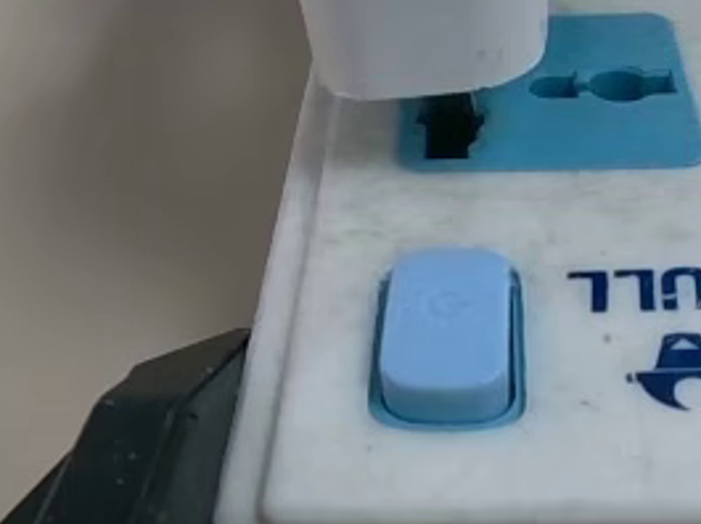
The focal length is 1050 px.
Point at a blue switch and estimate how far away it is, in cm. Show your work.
Position in the image: (448, 371)
Endpoints: (379, 338), (517, 338)
Size in the image = 517 − 379 = 138 px
Physical size ≈ 1.1 cm
Distance from the camera = focal length × physical size ÷ size in the image = 1050 × 1.1 ÷ 138 = 8.4 cm
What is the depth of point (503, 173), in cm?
10.9
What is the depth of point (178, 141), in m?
0.167
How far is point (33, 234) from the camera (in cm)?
15.0
